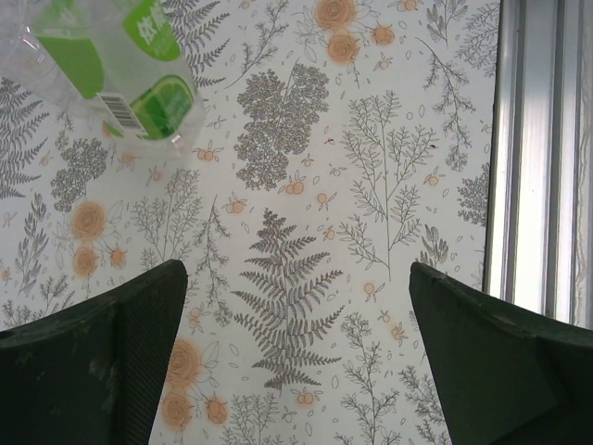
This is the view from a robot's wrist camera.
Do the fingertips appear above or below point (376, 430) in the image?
above
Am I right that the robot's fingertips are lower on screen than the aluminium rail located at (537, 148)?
yes
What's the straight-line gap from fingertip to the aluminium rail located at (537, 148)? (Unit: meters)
0.26m
